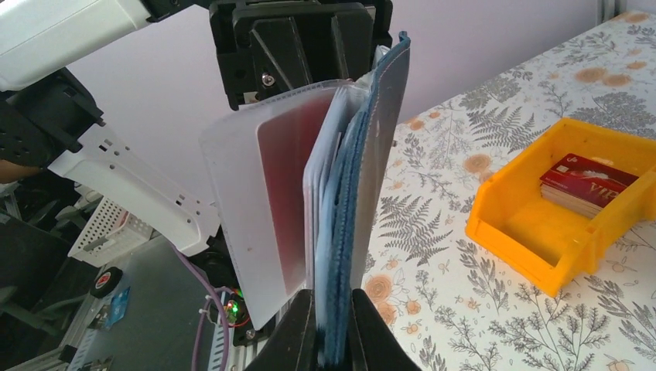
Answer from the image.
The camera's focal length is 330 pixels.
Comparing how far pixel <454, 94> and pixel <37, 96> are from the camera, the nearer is pixel <37, 96>.
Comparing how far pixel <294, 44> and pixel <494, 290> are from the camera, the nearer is pixel <294, 44>.
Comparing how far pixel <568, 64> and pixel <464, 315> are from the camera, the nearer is pixel <464, 315>.
